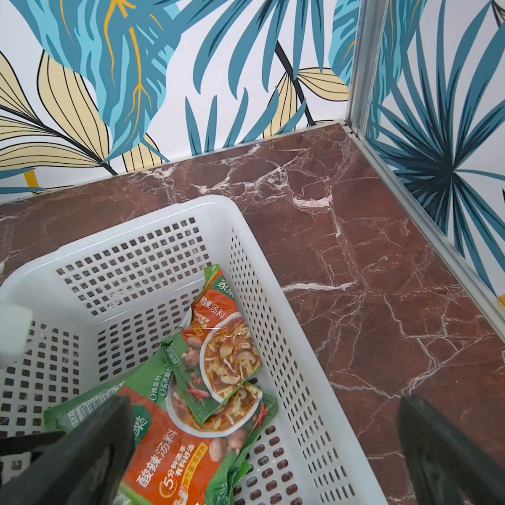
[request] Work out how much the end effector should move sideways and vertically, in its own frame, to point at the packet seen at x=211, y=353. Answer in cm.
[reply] Move 5.9 cm left and 15.4 cm down.
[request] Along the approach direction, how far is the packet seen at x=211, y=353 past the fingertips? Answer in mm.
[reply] 174 mm or so.
